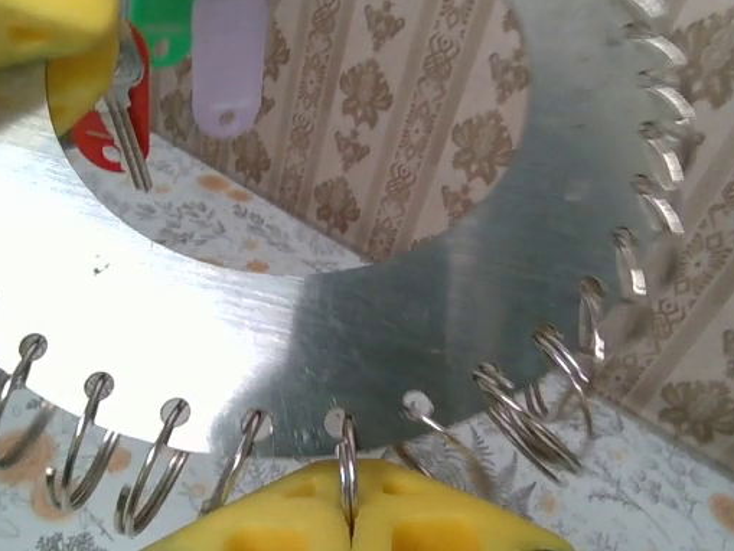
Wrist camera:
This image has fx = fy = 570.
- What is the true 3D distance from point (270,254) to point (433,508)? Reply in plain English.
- Going straight from point (270,254) to point (433,508) covers 534 millimeters.
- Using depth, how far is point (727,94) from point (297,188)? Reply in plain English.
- Going straight from point (727,94) to point (297,188) covers 447 millimeters.
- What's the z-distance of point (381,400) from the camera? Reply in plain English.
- The depth of point (381,400) is 88 millimeters.
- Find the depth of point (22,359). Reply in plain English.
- Looking through the camera, point (22,359) is about 81 millimeters away.
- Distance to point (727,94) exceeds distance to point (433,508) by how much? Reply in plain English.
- Relative to point (433,508), point (727,94) is further back by 360 millimeters.
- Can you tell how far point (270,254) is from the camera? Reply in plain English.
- From the viewpoint of this photo, point (270,254) is 593 millimeters away.
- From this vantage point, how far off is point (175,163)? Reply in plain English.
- Point (175,163) is at a depth of 703 millimeters.
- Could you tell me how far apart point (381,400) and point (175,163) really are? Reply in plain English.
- The straight-line distance between point (381,400) and point (175,163) is 681 millimeters.
